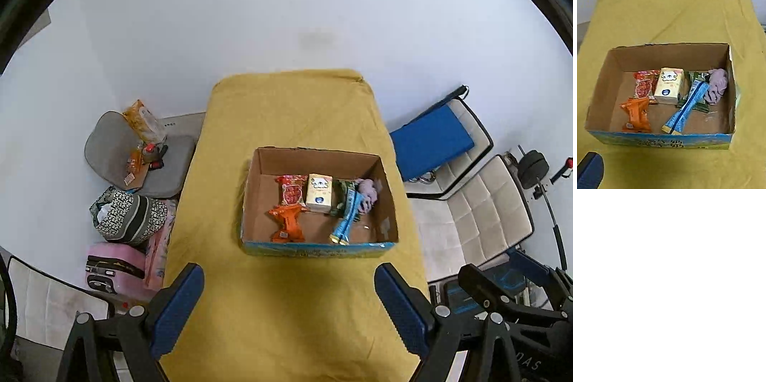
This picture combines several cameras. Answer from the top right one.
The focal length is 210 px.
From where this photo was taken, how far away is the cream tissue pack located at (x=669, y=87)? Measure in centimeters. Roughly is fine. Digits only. 55
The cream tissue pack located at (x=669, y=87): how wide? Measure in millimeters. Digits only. 69
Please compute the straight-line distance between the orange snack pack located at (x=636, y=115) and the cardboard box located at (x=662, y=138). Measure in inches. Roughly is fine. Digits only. 4
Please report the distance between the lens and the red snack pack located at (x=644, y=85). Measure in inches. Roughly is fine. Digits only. 23
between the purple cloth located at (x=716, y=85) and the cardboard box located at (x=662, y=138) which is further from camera purple cloth
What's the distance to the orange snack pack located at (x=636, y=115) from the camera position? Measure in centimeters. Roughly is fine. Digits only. 51
